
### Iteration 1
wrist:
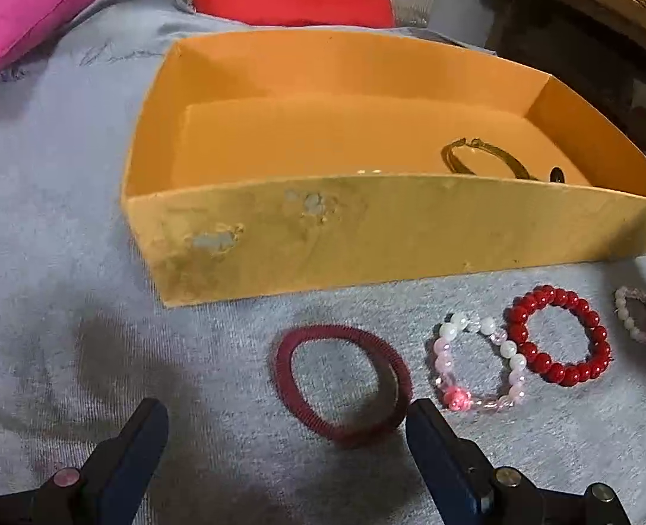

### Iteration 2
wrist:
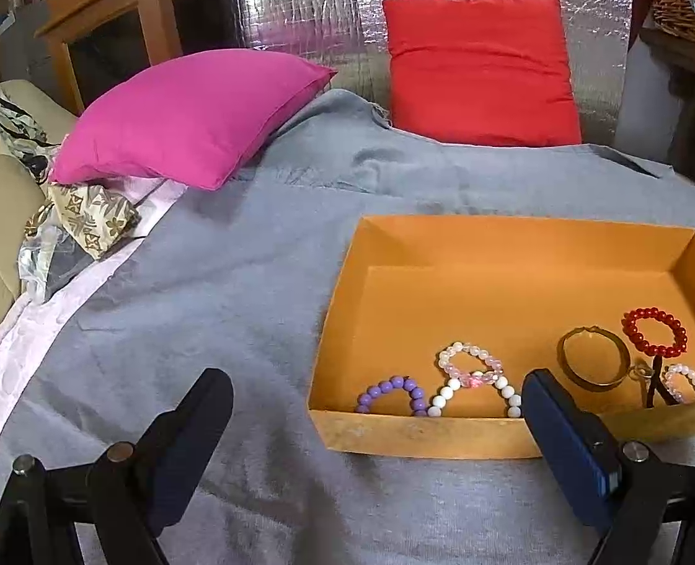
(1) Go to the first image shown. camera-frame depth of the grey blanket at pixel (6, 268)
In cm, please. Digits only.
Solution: 14.8
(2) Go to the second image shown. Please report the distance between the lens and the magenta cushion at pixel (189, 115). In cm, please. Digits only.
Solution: 40.4
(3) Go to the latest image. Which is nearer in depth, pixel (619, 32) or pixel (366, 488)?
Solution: pixel (366, 488)
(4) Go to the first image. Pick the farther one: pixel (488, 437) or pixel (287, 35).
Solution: pixel (287, 35)
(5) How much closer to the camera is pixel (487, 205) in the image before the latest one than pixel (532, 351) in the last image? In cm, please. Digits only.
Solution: 14.3
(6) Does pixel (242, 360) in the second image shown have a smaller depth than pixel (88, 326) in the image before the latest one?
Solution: nope
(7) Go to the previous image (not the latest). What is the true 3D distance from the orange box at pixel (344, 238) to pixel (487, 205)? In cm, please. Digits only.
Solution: 6.0
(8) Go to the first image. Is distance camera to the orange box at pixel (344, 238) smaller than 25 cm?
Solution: yep
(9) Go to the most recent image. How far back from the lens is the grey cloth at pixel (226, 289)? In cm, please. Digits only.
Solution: 39.1
